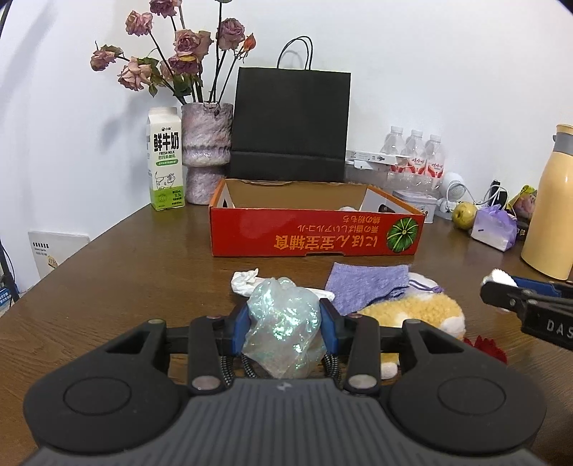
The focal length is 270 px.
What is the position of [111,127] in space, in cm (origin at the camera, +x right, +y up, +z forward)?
(-53.0, 34.0, 63.5)

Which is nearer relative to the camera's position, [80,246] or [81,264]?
[81,264]

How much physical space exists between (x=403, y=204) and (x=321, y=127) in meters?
0.244

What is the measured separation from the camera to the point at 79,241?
765mm

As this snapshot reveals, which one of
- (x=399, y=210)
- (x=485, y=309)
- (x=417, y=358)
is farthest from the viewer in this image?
(x=399, y=210)

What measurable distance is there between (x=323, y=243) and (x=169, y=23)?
74.2 cm

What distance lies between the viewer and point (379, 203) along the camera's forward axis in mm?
528

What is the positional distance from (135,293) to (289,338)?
0.222m

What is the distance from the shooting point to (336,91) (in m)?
0.507

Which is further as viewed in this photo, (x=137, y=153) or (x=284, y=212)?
(x=137, y=153)

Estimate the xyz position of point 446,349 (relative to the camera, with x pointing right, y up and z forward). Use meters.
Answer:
(0.056, -0.038, 0.075)

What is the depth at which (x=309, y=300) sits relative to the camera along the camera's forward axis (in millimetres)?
141

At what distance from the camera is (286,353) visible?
124 mm

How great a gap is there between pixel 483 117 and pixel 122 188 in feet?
3.778

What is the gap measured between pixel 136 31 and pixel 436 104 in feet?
2.608

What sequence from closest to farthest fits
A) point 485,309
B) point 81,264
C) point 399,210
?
point 485,309
point 81,264
point 399,210

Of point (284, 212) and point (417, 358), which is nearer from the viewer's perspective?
point (417, 358)

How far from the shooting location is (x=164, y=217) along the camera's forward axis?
515 millimetres

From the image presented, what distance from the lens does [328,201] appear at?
587mm

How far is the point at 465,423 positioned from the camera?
0.037 metres

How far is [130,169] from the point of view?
2.249ft

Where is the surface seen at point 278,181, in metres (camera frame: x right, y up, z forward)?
(-0.015, 0.124, 0.565)

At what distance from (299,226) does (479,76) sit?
791 millimetres
